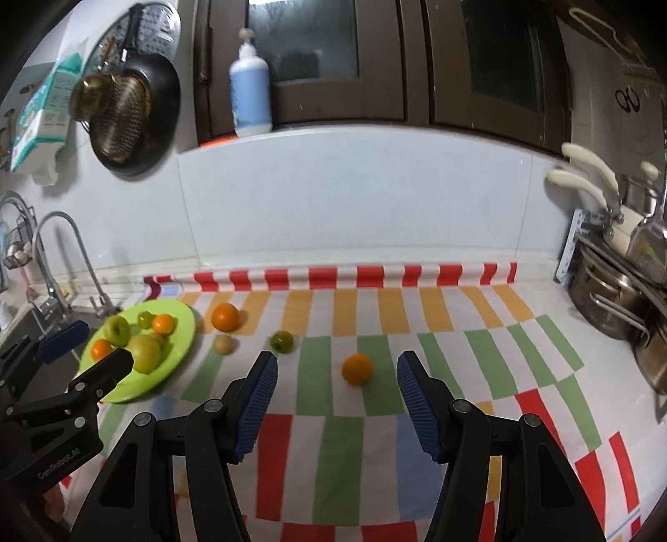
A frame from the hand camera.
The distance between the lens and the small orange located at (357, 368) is two hundred fifty millimetres.
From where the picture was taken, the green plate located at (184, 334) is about three hundred seven millimetres away.
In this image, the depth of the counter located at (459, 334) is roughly three hundred thirteen millimetres.
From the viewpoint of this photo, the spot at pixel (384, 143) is three hundred fourteen millimetres away.
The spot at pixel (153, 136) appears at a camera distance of two hundred sixty-four millimetres.
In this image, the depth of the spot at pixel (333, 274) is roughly three hundred ninety-five millimetres.
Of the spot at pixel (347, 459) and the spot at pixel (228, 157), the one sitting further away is the spot at pixel (228, 157).
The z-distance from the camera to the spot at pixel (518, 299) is three hundred fifty-four millimetres.
